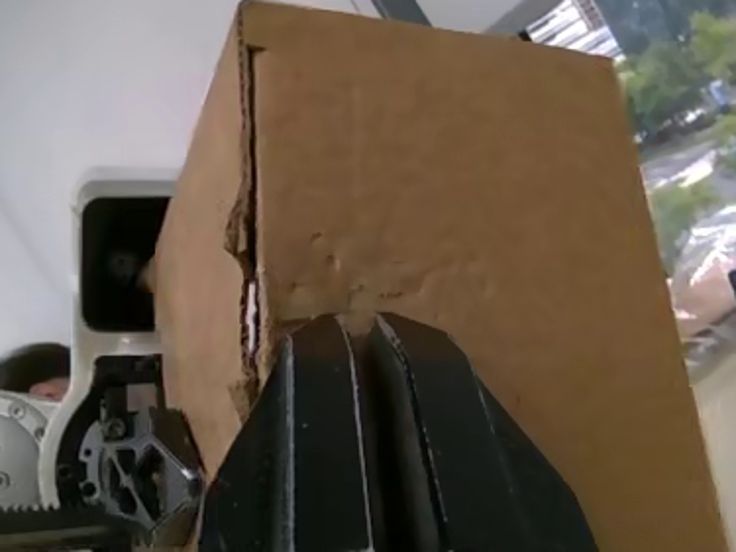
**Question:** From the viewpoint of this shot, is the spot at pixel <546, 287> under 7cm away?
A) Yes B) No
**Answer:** B

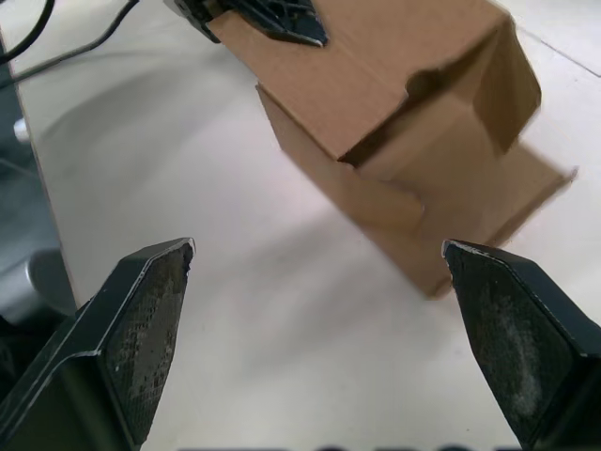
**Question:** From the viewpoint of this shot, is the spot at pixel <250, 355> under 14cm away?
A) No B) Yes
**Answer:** A

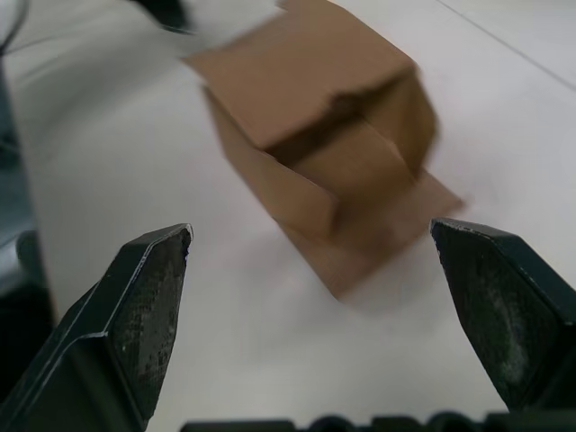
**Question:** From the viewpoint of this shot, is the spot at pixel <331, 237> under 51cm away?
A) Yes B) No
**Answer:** A

